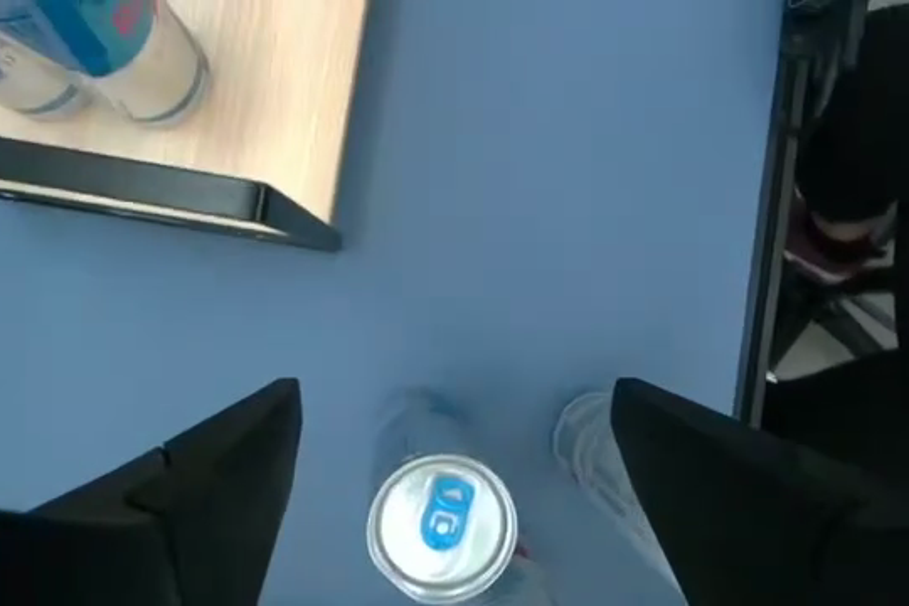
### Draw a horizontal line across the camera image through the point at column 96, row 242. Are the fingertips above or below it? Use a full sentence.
In the camera image, the fingertips are below the point at column 96, row 242.

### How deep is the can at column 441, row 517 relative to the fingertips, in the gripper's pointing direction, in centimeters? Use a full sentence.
Along the tool axis, the can at column 441, row 517 sits beyond the tool tip by 4.7 centimeters.

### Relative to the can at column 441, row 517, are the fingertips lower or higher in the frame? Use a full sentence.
In the frame, the fingertips appear higher than the can at column 441, row 517.

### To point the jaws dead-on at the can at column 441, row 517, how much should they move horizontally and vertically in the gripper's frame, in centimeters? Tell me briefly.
Move 0.1 centimeters right and 6.9 centimeters down.

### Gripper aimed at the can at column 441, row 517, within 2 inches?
no

